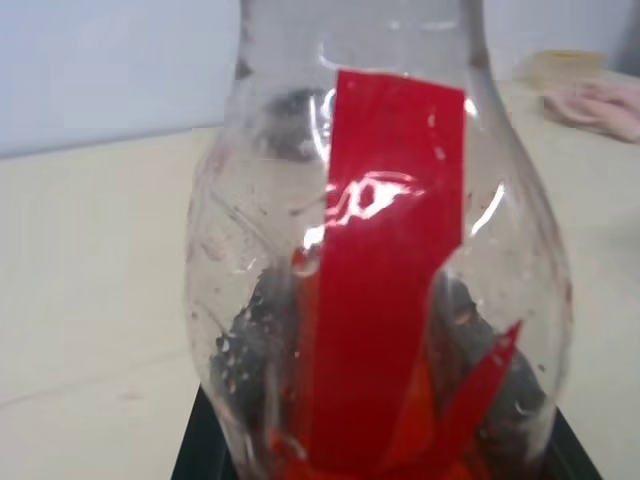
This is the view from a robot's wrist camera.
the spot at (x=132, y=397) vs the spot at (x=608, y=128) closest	spot at (x=132, y=397)
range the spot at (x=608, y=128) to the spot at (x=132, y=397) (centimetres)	58.7
